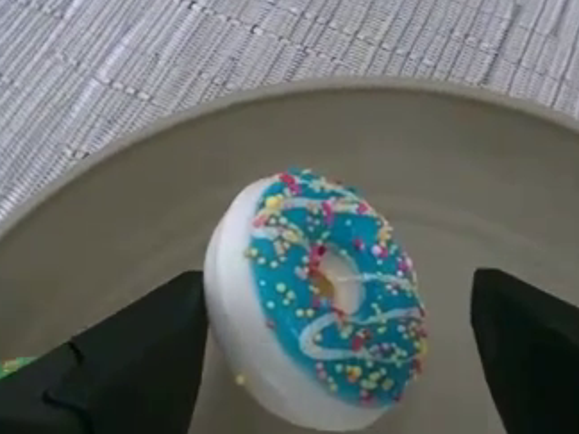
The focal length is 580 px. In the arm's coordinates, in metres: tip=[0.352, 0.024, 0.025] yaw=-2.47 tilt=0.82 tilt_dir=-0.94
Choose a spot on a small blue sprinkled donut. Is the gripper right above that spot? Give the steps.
Small blue sprinkled donut: pixel (324, 300)
Where the gripper would land: (345, 300)
Error right in the image ≈ -0.005 m
Error up in the image ≈ -0.003 m
Image right, in the arm's axes = (cos(yaw), sin(yaw)) = (cos(-2.47), sin(-2.47)) = (-0.783, -0.622)
Image up, in the arm's axes = (-sin(yaw), cos(yaw)) = (0.622, -0.783)
Move = error right × image right + error up × image up = -0.005 × (-0.783, -0.622) + (-0.003) × (0.622, -0.783) = (0.002, 0.005) m
New position = tip + move = (0.352, 0.024) + (0.002, 0.005) = (0.354, 0.029) m
Length of the move = √(0.002² + 0.005²) = 0.005 m
Lined up (within 0.02 m)? 0.005 < 0.02, so yes
